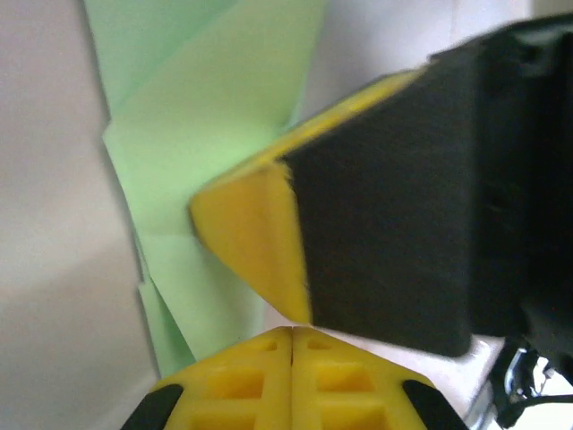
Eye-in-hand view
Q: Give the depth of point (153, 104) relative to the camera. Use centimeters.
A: Approx. 8.7 cm.
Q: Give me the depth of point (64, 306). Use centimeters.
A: Approx. 8.0 cm.
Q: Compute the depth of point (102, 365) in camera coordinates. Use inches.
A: Approx. 3.4 in.
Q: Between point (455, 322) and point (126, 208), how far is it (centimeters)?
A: Approx. 7.7 cm.
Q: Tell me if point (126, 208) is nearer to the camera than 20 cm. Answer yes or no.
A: Yes.
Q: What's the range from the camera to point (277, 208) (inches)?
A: Approx. 2.6 in.
